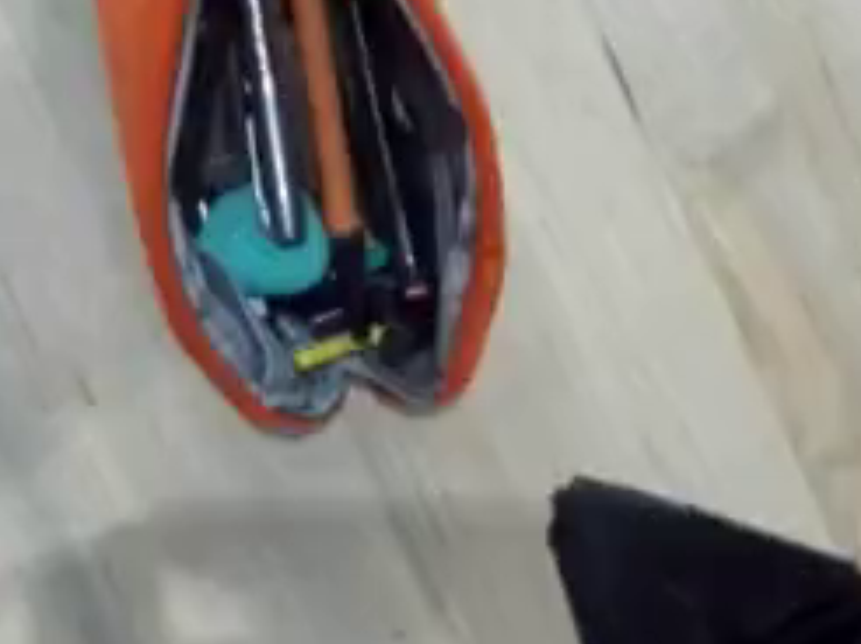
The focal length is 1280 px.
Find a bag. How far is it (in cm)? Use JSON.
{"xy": [295, 92], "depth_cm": 39.9}
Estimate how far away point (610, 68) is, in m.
0.44
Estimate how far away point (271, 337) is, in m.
0.39
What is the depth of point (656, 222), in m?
0.44
